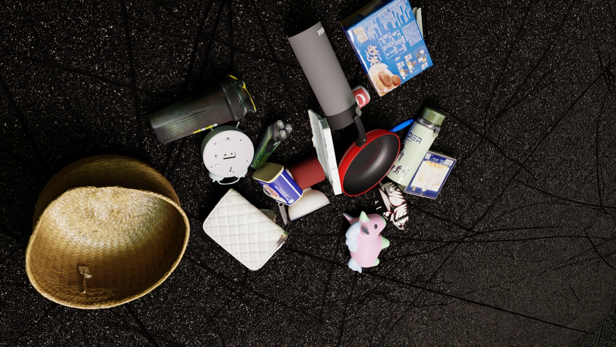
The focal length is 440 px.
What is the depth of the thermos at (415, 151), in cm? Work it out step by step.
Edges: (436, 110), (393, 181)
True span across the view: about 24.0 cm
Span in the image = sqrt((436 - 393)^2 + (181 - 110)^2) = 83 px
Distance from the camera = focal length * true span / span in the image = 440 * 24.0 / 83 = 127.2 cm
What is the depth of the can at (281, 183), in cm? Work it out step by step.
Edges: (264, 164), (294, 203)
True span across the view: about 12.6 cm
Span in the image = sqrt((294 - 264)^2 + (203 - 164)^2) = 49 px
Distance from the camera = focal length * true span / span in the image = 440 * 12.6 / 49 = 113.1 cm
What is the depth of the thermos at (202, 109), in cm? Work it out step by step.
Edges: (156, 135), (248, 91)
True span across the view: about 22.5 cm
Span in the image = sqrt((248 - 156)^2 + (135 - 91)^2) = 102 px
Distance from the camera = focal length * true span / span in the image = 440 * 22.5 / 102 = 97.1 cm
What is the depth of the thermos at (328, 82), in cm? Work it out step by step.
Edges: (304, 30), (350, 124)
True span across the view: about 24.5 cm
Span in the image = sqrt((350 - 304)^2 + (124 - 30)^2) = 105 px
Distance from the camera = focal length * true span / span in the image = 440 * 24.5 / 105 = 102.7 cm
